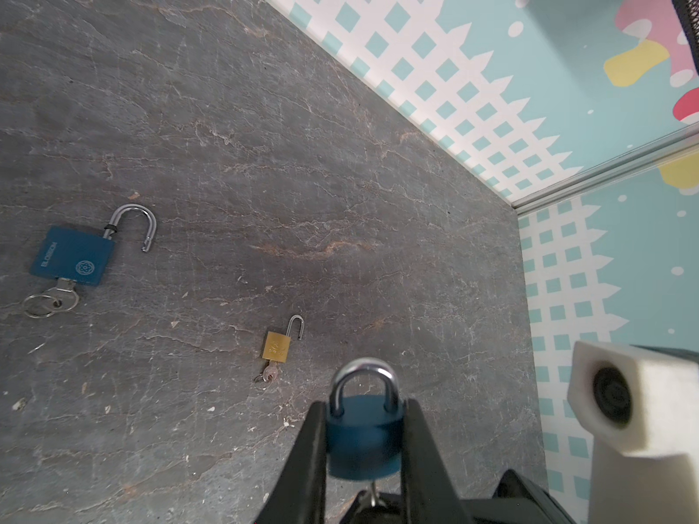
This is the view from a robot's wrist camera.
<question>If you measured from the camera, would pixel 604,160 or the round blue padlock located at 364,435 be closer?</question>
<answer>Closer: the round blue padlock located at 364,435</answer>
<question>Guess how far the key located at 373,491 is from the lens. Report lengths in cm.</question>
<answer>About 6.2 cm.</answer>
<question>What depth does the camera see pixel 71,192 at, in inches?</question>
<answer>Pixel 71,192 sits about 9.5 in away.</answer>
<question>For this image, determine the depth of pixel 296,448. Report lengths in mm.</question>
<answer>I'd say 74 mm.</answer>
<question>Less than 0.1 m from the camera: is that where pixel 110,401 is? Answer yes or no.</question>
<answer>no</answer>
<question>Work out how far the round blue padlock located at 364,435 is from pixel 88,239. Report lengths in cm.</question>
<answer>Looks like 26.1 cm.</answer>
